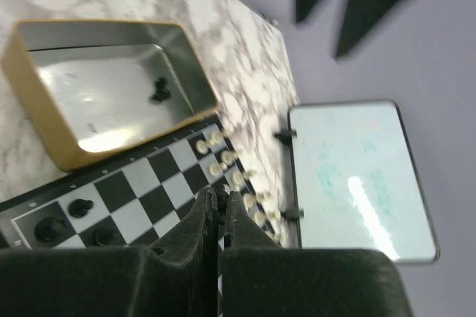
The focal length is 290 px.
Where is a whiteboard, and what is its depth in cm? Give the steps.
Pixel: (357, 191)
Edge pixels: (295, 189), (417, 179)
Apparent size = √((417 - 295)² + (189 - 179)²) = 122 px
Physical size ≈ 20.2 cm
Distance from the camera = focal length · physical size / apparent size = 290 · 20.2 / 122 = 48.0 cm
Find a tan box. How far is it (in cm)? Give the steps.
Pixel: (95, 70)
Edge pixels: (83, 20), (135, 145)
Apparent size = √((135 - 83)² + (145 - 20)²) = 135 px
Physical size ≈ 12.6 cm
Distance from the camera = focal length · physical size / apparent size = 290 · 12.6 / 135 = 27.1 cm
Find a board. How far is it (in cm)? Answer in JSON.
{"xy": [140, 186], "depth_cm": 28.5}
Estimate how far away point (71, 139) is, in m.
0.22
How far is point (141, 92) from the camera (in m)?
0.34
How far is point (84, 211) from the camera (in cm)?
23.6
